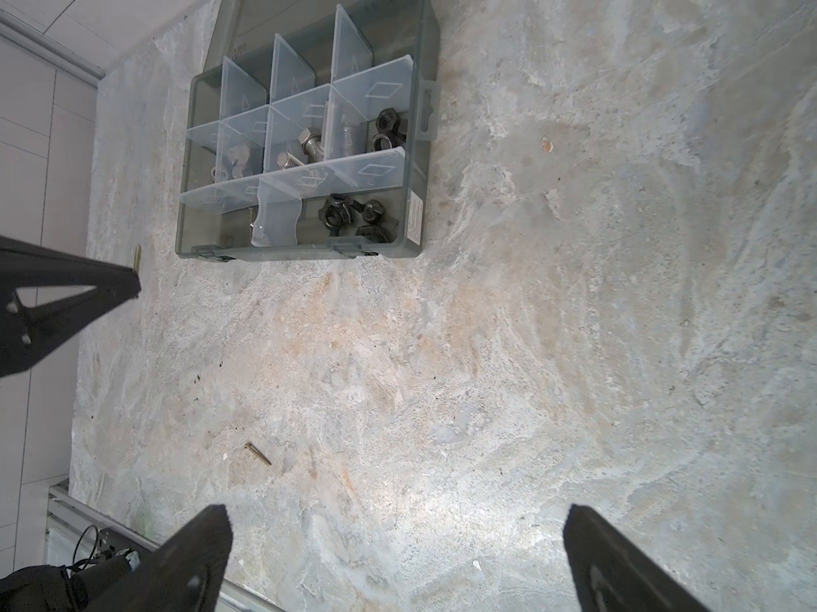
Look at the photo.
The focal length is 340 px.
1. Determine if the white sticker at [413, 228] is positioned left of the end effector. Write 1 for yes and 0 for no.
0
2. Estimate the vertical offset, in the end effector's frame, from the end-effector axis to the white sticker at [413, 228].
3.2 cm up
